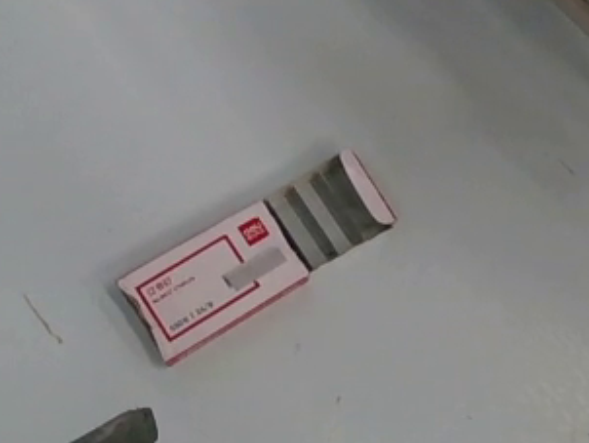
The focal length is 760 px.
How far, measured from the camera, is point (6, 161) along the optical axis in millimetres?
341

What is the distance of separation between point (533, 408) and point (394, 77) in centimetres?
16.8

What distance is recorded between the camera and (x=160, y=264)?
318mm

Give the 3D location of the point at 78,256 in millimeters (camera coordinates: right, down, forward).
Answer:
(-89, 16, 328)

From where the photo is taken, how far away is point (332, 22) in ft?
1.205

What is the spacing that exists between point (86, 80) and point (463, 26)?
17.9 centimetres

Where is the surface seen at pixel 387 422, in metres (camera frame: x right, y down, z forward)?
(0.040, 0.086, 0.307)

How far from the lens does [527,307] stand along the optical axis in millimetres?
324

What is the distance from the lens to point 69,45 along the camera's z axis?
0.360 m

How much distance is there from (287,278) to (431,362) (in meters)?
0.073

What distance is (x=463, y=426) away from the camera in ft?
1.008

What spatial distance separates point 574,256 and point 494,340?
57mm

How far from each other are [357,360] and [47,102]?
0.179 metres

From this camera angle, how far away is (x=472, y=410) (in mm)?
309

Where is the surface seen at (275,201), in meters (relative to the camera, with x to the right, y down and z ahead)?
(-0.006, -0.008, 0.331)

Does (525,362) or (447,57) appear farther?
(447,57)

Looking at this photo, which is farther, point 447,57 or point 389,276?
point 447,57

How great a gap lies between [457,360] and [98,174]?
177 millimetres

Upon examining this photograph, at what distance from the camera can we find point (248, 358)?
31.5 cm

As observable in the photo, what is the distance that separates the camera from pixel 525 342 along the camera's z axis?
1.048 ft
